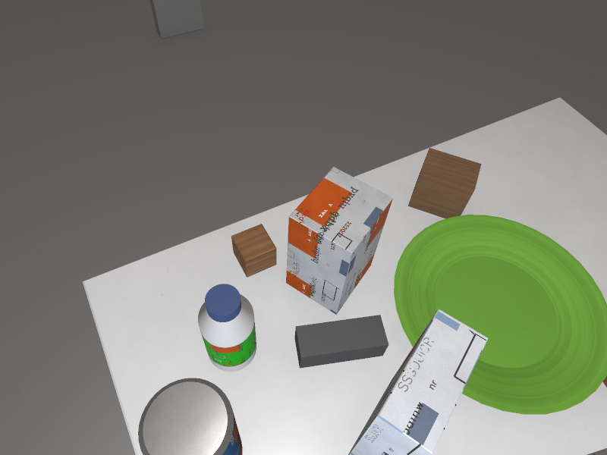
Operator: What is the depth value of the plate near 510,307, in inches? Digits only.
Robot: 20.6
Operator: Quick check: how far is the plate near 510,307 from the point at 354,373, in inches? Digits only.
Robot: 7.7
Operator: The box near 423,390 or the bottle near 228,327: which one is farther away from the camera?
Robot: bottle
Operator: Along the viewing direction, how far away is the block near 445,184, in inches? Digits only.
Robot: 21.8
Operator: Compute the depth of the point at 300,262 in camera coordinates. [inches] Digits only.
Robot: 18.8
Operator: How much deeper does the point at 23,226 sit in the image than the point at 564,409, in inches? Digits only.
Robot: 34.0
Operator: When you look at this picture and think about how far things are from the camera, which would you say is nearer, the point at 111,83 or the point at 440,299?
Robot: point at 440,299
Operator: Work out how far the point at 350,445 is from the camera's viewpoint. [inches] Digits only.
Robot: 17.2
